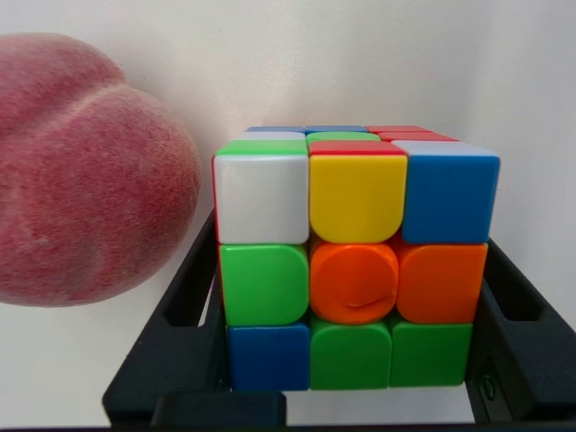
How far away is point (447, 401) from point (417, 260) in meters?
0.120

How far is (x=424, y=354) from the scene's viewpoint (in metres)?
0.091

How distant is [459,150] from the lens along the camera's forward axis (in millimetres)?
80

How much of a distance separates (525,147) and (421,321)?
9.0 centimetres

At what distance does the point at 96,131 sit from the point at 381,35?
9.8 cm

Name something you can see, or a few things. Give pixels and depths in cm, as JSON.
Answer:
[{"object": "cube", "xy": [353, 257], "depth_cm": 8.3}, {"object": "peach", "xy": [47, 174], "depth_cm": 8.5}]

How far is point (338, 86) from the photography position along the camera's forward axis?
0.140 meters

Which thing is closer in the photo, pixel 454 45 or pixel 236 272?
pixel 236 272

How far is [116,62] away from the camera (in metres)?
0.146

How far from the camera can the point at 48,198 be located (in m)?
0.086

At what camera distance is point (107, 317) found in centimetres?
17.4

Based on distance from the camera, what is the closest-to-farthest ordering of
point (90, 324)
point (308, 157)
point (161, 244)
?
point (308, 157)
point (161, 244)
point (90, 324)

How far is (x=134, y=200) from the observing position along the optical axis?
0.097 meters

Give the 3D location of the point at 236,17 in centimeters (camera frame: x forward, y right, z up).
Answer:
(13.8, -1.8, 7.0)

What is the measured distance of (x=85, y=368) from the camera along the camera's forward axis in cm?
18.2

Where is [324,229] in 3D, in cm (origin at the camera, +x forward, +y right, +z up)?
(8.2, 0.8, -0.3)

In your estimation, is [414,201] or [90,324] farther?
[90,324]
